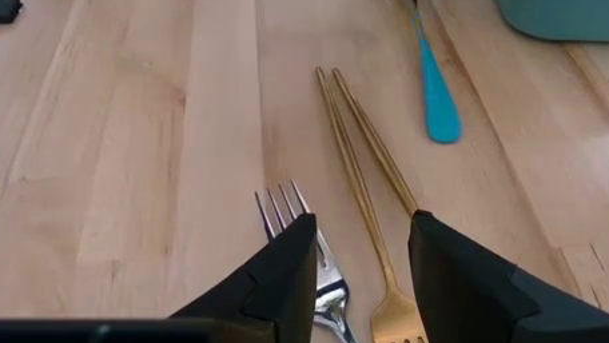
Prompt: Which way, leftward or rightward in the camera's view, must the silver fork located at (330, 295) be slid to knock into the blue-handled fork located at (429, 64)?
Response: rightward

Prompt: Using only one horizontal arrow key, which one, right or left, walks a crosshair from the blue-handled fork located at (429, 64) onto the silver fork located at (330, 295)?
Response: left

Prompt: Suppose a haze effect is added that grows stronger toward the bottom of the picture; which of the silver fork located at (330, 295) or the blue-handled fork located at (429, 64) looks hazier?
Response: the silver fork

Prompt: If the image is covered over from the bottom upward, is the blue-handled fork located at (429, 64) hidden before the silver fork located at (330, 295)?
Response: no

